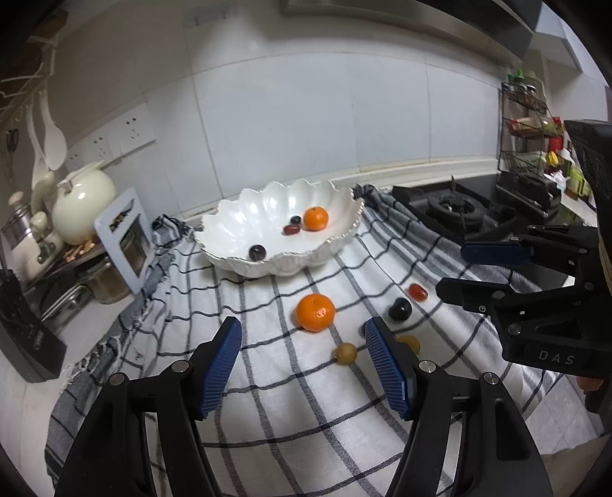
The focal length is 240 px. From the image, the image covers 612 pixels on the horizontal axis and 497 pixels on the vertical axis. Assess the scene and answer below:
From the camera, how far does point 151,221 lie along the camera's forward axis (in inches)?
18.44

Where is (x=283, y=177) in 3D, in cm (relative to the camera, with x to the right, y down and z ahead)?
(-4.5, -18.7, 51.5)

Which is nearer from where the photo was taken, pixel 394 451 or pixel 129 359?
pixel 394 451

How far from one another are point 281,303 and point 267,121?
1.234 ft

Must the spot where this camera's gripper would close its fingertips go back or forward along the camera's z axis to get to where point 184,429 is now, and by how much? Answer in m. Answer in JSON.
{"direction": "back", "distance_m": 0.083}

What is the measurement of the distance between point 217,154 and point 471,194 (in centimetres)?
55.6

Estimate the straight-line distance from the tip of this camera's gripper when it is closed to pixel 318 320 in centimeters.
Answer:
12.3

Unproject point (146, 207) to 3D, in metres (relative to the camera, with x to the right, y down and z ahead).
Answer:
(-0.361, -0.121, 0.446)

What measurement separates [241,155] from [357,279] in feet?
1.160

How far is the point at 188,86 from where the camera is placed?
335mm

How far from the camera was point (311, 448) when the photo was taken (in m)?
0.157

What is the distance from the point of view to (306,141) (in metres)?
0.480

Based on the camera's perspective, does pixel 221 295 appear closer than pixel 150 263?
Yes

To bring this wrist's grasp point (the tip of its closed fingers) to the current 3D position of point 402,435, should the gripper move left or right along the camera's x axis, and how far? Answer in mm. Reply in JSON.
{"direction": "right", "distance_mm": 89}

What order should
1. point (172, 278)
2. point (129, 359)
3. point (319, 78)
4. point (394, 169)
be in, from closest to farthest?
point (129, 359) → point (172, 278) → point (319, 78) → point (394, 169)

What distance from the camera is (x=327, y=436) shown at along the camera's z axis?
0.165m

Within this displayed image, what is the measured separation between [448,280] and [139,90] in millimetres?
584

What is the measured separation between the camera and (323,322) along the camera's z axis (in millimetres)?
250

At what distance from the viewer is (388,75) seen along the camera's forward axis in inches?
16.53

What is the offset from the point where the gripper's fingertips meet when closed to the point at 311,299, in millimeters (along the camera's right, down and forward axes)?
(9, 10, 130)

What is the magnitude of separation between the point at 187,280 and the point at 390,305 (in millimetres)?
328

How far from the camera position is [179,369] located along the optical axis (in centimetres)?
7.2

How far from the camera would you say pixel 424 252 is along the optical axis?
1.070ft

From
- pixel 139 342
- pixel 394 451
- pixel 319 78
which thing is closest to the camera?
pixel 394 451

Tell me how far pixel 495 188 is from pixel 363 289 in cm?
60.6

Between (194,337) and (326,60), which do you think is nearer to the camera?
(194,337)

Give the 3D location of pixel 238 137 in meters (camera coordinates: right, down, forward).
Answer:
(-0.136, -0.256, 0.435)
